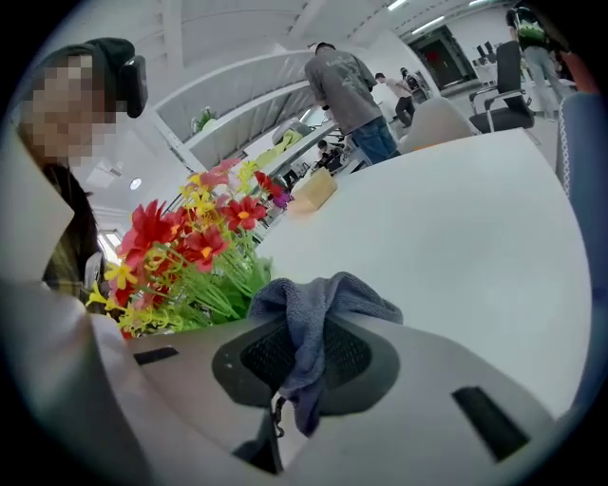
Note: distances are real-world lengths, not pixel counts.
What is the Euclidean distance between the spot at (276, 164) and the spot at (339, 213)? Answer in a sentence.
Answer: The 3D distance between the spot at (276, 164) and the spot at (339, 213) comes to 70.8 cm.
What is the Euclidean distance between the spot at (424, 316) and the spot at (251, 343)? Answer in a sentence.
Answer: The 3D distance between the spot at (424, 316) and the spot at (251, 343) comes to 12.6 cm.
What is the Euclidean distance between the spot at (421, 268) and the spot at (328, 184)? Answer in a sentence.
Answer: The 3D distance between the spot at (421, 268) and the spot at (328, 184) comes to 37.8 cm.
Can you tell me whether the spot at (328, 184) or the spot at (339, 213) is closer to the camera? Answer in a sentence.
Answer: Between the spot at (328, 184) and the spot at (339, 213), the lens is nearest to the spot at (339, 213).
